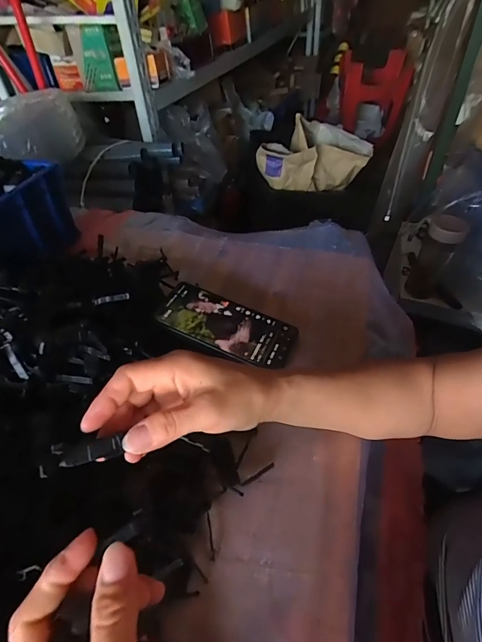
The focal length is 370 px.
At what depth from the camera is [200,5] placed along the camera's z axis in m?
1.050

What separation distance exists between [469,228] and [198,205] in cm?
76.8

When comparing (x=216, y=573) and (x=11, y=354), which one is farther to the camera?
(x=11, y=354)

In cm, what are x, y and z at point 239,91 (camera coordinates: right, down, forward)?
(-0.8, -98.4, 156.7)

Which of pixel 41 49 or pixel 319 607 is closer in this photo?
pixel 319 607

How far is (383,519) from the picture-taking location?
1.226ft

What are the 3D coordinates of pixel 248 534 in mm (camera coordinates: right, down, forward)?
(6, 174, 299)

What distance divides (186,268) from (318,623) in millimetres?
442

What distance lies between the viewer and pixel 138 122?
0.979 m

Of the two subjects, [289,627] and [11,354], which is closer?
[289,627]

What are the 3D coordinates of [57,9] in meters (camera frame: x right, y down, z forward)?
(-0.479, -0.812, 0.955)

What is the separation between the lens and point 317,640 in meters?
0.251

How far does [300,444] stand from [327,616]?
12.7cm

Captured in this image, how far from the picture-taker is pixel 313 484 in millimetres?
324

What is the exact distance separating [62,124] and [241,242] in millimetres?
541

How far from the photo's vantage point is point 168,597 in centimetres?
26.7

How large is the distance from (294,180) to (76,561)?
45.23 inches

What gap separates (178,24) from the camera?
3.242 feet

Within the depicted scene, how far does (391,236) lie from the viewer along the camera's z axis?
1.185 meters

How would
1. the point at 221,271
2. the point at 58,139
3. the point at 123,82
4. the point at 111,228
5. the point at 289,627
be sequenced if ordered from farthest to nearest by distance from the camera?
the point at 123,82 → the point at 58,139 → the point at 111,228 → the point at 221,271 → the point at 289,627

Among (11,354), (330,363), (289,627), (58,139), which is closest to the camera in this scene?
(289,627)

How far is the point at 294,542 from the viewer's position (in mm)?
290

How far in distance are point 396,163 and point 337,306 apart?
791 mm
